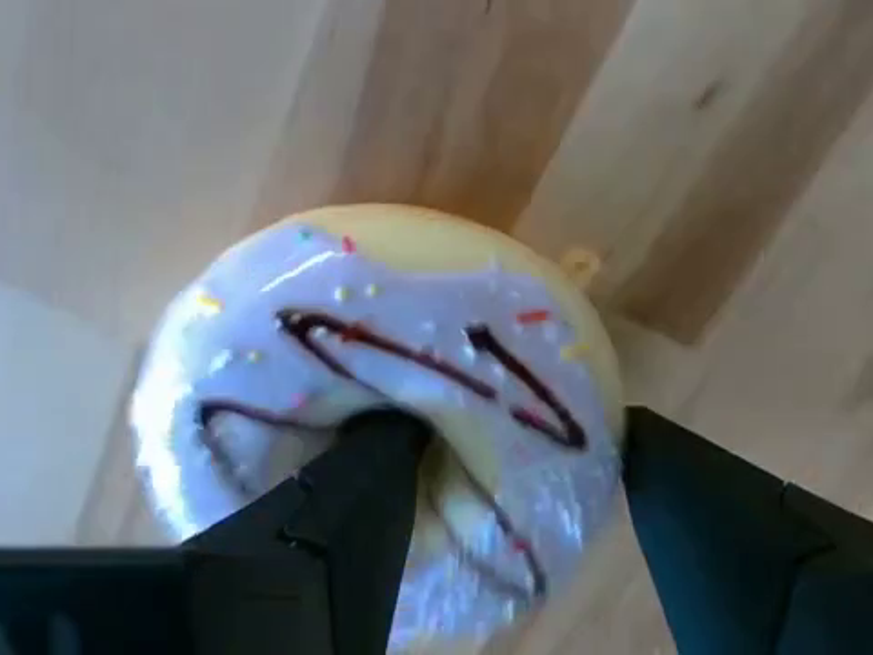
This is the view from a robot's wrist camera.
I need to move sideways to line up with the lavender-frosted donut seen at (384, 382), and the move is 2.4 cm to the left.
